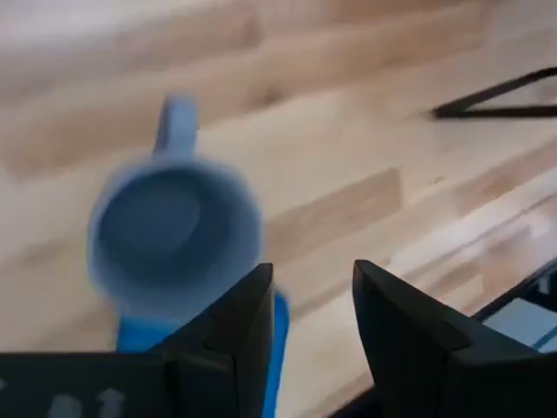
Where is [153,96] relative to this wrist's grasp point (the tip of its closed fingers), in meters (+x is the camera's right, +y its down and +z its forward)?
(-0.094, -0.096, 0.145)

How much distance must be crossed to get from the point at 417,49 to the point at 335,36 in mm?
91

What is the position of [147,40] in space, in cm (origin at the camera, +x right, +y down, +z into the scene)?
(-8.5, -11.0, 24.5)

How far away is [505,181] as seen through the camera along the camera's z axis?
458mm

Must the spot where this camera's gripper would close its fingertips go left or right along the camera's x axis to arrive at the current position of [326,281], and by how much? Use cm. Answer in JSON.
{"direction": "right", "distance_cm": 3.6}

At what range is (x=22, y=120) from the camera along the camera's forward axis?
0.735 feet

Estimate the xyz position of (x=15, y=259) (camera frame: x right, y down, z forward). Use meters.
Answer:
(-0.168, 0.032, 0.237)

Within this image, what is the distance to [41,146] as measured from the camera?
0.231 metres

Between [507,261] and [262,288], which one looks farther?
[507,261]

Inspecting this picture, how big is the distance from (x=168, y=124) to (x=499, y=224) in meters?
0.439

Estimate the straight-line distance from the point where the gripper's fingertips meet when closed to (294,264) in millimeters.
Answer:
229

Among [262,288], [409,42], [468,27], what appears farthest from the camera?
[468,27]

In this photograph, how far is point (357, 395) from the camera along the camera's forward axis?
41.9 centimetres

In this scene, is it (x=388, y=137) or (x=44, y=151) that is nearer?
(x=44, y=151)

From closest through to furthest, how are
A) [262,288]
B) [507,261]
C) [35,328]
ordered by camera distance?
1. [262,288]
2. [35,328]
3. [507,261]

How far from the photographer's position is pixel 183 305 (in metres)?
0.205

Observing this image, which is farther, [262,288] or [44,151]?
[44,151]

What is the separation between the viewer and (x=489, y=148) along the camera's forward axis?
431 mm

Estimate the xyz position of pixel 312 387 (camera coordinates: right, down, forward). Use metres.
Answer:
(0.035, 0.183, 0.383)

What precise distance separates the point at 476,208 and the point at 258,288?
0.424 meters

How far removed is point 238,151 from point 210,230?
6.5cm

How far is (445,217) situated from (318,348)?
199 mm

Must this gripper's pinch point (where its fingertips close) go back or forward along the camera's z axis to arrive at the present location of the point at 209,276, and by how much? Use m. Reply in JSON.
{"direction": "forward", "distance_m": 0.134}

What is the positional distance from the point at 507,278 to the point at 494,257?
53mm

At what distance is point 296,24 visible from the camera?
29.0 cm

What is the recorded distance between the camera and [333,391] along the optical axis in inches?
15.73

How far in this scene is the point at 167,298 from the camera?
21.2 cm
